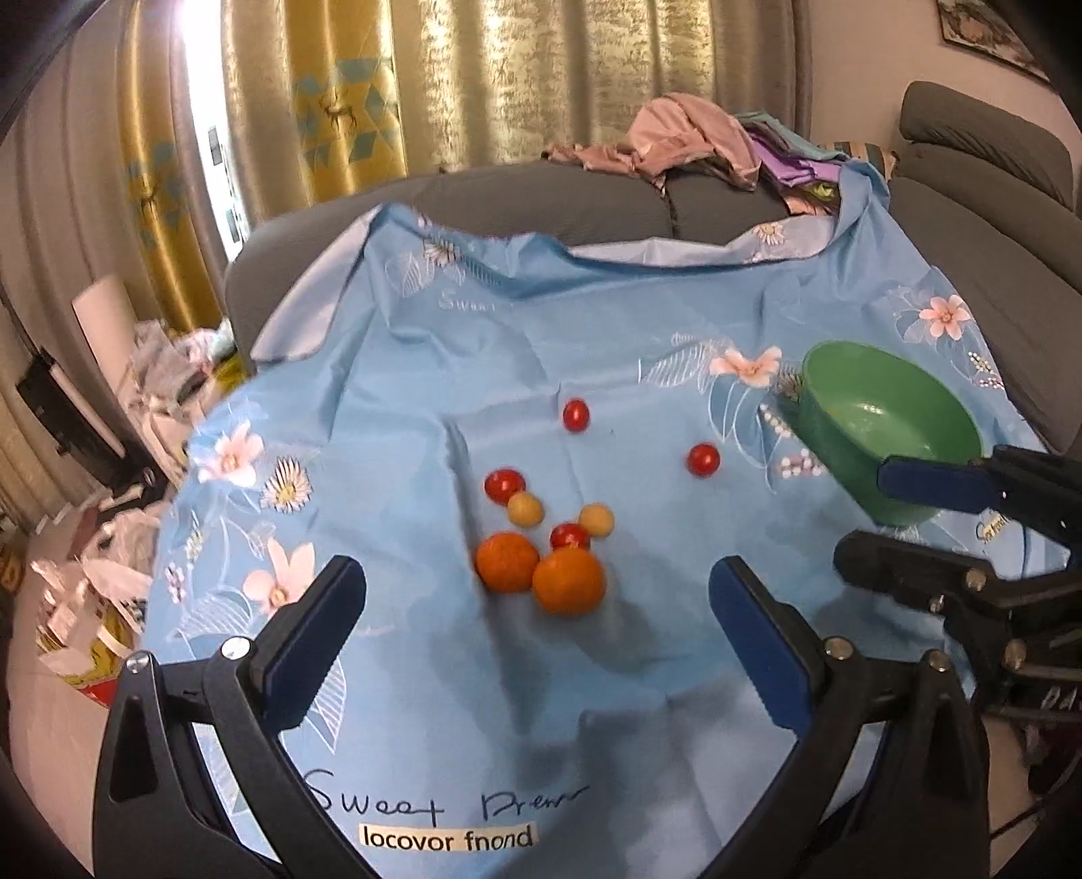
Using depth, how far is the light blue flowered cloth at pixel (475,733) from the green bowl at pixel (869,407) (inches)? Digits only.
18.6
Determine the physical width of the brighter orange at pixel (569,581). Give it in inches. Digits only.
1.7
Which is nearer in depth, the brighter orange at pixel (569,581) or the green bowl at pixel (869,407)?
brighter orange
